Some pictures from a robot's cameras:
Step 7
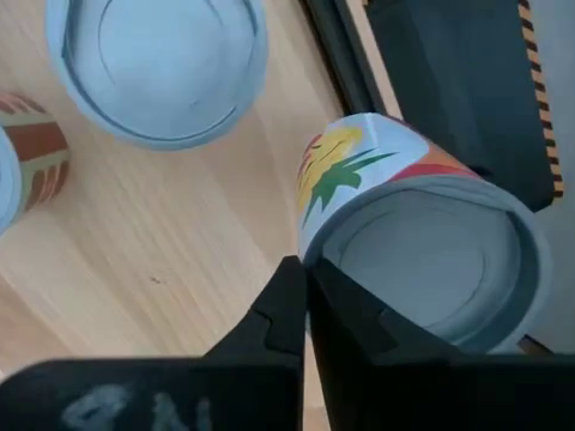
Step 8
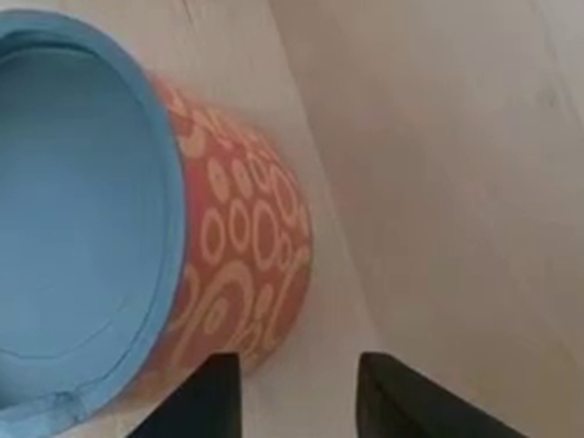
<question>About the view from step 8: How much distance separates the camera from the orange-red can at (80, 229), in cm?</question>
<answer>It's about 10.7 cm away.</answer>
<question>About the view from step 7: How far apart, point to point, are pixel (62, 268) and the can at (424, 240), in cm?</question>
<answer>roughly 17.6 cm</answer>
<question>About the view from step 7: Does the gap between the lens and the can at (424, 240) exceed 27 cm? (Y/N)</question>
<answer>N</answer>
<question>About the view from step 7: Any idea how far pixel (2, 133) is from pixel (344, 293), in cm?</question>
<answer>Best guess: 12.4 cm.</answer>
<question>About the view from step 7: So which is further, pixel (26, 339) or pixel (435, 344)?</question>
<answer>That would be pixel (26, 339).</answer>
